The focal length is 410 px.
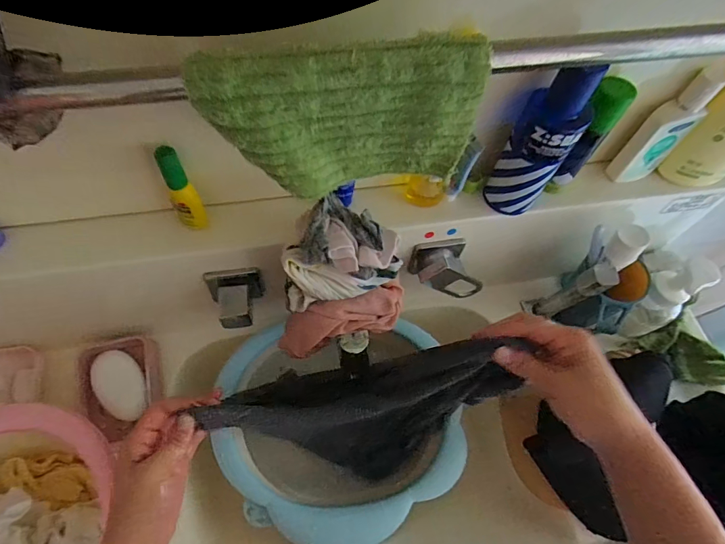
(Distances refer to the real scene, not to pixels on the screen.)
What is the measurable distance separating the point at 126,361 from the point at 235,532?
0.250 meters

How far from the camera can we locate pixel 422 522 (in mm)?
525

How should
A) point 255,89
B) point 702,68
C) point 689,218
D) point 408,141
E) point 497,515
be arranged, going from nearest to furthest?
point 255,89 → point 408,141 → point 702,68 → point 497,515 → point 689,218

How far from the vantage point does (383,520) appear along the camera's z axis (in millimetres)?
500

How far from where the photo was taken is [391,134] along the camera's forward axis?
28.9 cm

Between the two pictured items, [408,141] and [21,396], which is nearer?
[408,141]

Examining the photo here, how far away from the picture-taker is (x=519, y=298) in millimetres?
643

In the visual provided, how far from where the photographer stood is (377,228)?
36.5cm

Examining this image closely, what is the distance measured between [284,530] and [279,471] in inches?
2.83

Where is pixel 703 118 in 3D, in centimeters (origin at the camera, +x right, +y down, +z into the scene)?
(34.5, -15.6, 44.4)

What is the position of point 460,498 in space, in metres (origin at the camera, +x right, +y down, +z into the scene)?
(0.128, 0.299, 0.556)

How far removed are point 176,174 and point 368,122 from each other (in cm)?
19.5

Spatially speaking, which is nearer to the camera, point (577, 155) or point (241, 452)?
point (577, 155)

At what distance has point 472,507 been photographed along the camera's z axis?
544mm

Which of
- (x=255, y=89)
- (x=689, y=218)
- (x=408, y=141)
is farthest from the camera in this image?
(x=689, y=218)

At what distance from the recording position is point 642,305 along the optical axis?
54.4 centimetres

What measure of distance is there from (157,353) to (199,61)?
1.356 feet

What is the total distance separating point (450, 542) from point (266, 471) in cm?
23.9

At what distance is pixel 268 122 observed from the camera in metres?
0.246

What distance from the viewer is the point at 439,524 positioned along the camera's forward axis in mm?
523

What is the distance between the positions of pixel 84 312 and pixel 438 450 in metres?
0.483

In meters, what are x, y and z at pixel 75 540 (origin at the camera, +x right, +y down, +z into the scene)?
(-0.259, 0.242, 0.356)

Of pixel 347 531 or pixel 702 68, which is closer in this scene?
pixel 702 68
